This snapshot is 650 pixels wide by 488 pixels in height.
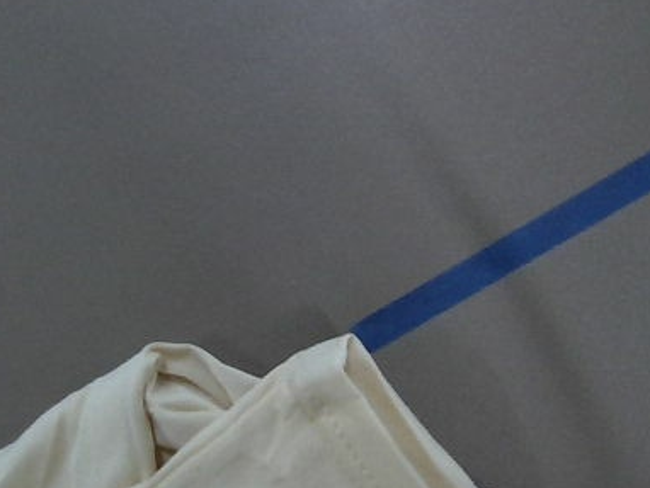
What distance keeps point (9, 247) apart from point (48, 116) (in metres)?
0.042

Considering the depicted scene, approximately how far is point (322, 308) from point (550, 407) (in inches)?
2.78

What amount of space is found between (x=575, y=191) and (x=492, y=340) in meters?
0.049

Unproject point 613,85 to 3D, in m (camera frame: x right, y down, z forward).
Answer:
(0.082, -0.045, 0.229)

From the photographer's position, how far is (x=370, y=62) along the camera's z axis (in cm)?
23.3

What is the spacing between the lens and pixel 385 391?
22.2 cm

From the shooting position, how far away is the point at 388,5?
0.233 metres

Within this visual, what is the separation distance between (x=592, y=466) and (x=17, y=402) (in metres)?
0.172

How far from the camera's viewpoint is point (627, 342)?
0.227 meters

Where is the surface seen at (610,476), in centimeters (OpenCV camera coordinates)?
(8.0, 6.6, 22.6)

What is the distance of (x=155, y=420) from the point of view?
0.732ft

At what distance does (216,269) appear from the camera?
235 mm

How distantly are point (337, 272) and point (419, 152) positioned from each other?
4.3cm

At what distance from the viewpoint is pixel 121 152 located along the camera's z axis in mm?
237

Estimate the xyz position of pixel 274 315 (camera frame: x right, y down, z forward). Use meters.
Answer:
(-0.015, 0.021, 0.234)

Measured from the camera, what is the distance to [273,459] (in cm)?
22.2

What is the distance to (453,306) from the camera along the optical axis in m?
0.230

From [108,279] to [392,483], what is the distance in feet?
0.339
